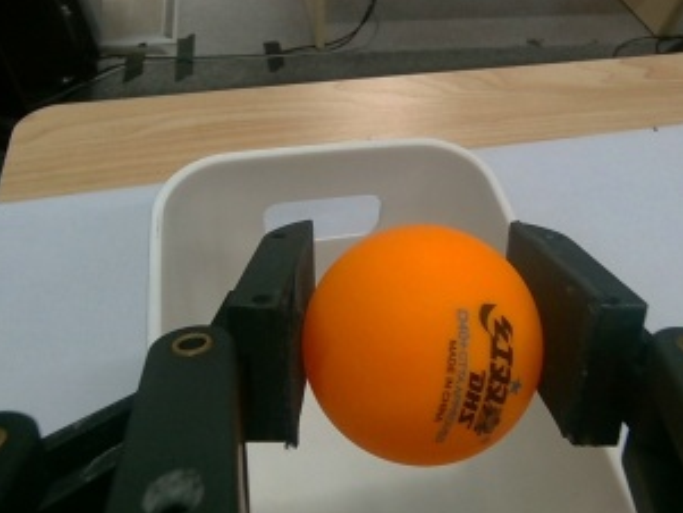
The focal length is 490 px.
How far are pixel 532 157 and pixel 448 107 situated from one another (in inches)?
3.22

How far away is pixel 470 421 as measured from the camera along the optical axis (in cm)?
7.7

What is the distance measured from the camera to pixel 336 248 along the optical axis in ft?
0.61

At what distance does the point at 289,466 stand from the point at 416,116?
24.4 centimetres

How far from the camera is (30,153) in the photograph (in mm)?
309

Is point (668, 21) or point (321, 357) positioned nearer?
point (321, 357)

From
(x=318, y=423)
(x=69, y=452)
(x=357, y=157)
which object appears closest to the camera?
(x=69, y=452)

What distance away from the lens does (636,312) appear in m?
0.07

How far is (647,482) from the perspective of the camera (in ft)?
0.22

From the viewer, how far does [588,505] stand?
0.11 metres

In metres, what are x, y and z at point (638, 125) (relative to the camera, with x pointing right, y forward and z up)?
(0.214, 0.344, 0.094)

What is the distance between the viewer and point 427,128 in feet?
1.09

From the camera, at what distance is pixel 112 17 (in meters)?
1.59

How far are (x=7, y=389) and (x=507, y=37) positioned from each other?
169.6 centimetres

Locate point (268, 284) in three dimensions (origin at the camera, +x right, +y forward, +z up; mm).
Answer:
(-12, 82, -5)

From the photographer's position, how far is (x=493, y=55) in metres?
1.50

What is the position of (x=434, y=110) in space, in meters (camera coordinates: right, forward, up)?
(0.066, 0.344, 0.103)

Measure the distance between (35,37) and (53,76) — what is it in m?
0.12

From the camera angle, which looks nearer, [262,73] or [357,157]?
[357,157]

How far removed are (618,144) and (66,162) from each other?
340 millimetres

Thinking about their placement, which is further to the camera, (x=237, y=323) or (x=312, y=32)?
(x=312, y=32)

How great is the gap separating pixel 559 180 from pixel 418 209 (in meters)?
0.15

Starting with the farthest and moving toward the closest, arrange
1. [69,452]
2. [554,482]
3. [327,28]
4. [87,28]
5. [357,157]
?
[327,28]
[87,28]
[357,157]
[554,482]
[69,452]
